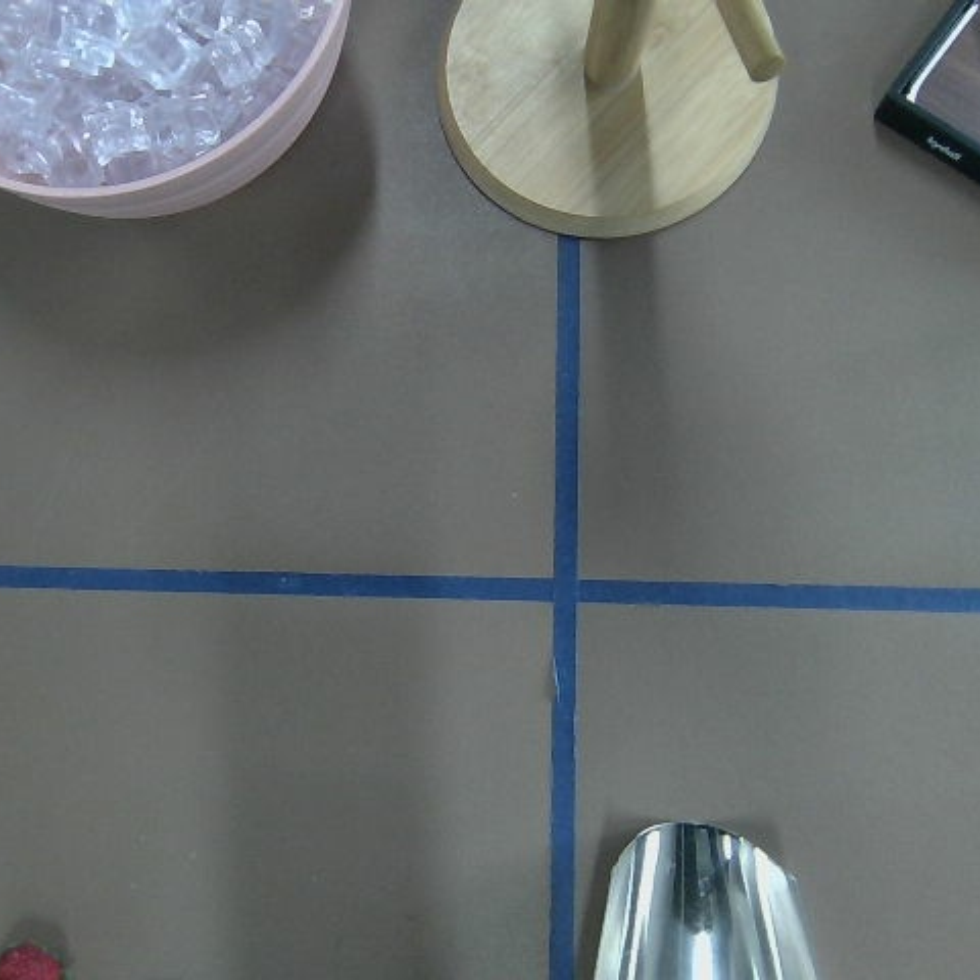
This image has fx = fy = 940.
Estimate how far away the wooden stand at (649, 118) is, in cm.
41.2
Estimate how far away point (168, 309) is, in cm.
44.1
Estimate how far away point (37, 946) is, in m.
0.407
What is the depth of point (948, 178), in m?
0.414
